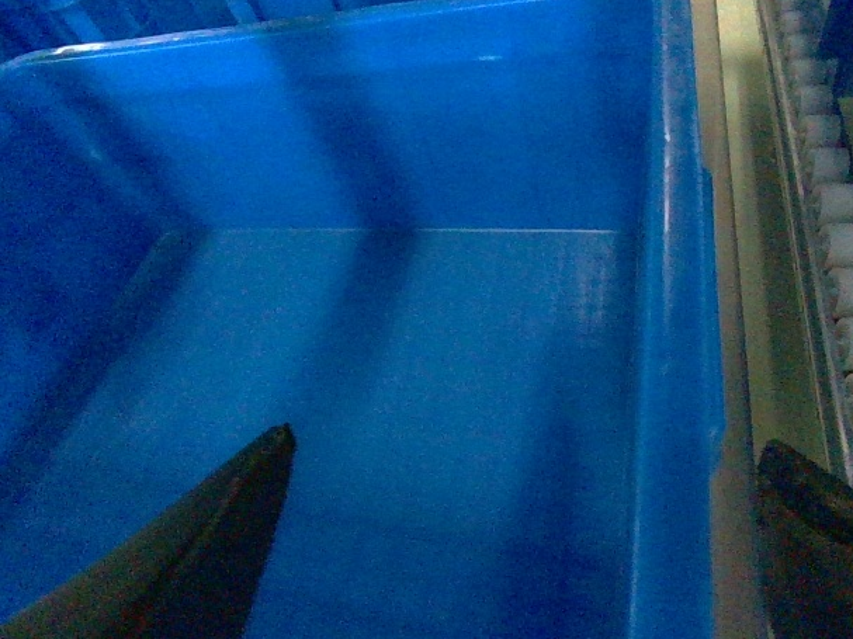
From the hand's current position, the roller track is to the right.
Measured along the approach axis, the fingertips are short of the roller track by 22.7 cm.
